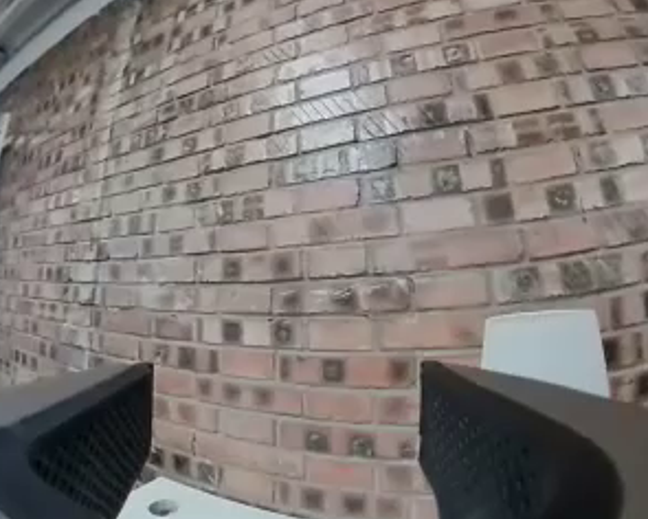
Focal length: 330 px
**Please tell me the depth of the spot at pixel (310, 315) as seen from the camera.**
59.0 cm

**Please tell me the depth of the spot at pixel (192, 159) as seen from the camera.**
71.3 cm

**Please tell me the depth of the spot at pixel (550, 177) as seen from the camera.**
47.9 cm

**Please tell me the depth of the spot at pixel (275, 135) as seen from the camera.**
64.5 cm

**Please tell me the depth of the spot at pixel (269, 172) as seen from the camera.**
64.2 cm

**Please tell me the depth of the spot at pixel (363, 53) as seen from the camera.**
59.6 cm

